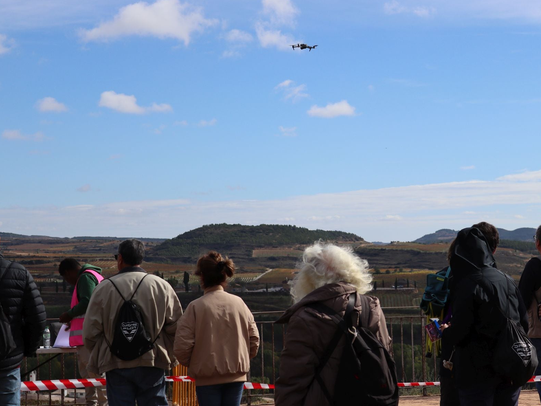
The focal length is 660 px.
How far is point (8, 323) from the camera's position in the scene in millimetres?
4084

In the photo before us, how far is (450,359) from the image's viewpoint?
388 centimetres

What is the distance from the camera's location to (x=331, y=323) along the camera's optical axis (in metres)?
2.93

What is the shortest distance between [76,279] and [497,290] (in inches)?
156

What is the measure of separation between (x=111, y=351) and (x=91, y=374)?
3.20 ft

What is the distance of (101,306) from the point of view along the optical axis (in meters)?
4.33

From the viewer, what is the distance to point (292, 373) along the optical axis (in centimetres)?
291

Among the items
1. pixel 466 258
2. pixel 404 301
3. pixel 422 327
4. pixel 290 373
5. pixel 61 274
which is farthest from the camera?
pixel 404 301

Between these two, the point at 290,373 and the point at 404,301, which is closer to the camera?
the point at 290,373

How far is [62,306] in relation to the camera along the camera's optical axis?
67.8m

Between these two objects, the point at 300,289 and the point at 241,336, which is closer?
the point at 300,289

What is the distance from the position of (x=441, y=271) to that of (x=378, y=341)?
5.01 feet

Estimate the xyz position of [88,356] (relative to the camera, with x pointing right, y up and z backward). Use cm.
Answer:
(-145, -122, -528)

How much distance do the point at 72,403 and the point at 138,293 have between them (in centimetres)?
398

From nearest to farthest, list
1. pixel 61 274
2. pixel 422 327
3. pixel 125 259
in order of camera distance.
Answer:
1. pixel 125 259
2. pixel 61 274
3. pixel 422 327

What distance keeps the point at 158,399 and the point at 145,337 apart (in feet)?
1.53

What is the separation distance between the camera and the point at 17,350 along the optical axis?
4140mm

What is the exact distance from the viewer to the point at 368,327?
3011 mm

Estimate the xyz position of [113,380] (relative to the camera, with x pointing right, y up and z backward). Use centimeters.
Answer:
(-103, -117, -437)

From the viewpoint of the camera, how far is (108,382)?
14.5ft

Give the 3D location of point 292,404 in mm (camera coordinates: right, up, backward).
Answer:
(97, -884, -2913)

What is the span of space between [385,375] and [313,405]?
1.12 feet

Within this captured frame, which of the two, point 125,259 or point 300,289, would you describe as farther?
point 125,259
